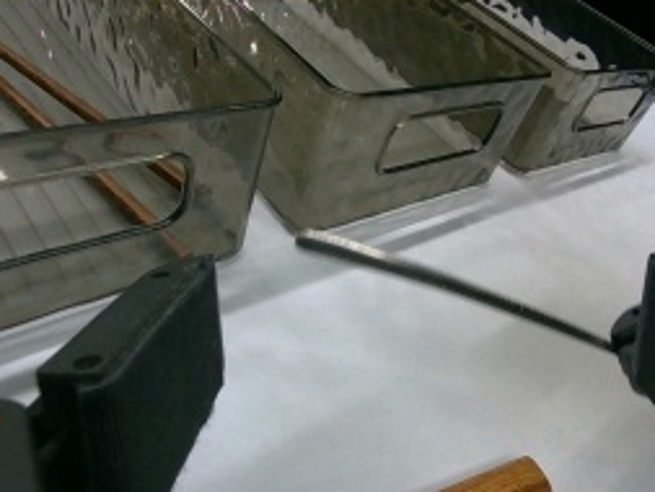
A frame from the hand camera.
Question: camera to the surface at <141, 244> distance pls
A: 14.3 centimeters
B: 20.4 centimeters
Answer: B

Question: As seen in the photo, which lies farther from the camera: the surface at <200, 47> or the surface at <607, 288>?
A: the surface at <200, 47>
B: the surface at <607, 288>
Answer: B

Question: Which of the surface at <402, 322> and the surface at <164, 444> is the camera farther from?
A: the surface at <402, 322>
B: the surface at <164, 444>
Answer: A

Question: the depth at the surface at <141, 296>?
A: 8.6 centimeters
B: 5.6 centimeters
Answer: A

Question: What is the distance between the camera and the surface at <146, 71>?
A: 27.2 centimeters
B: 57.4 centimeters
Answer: A

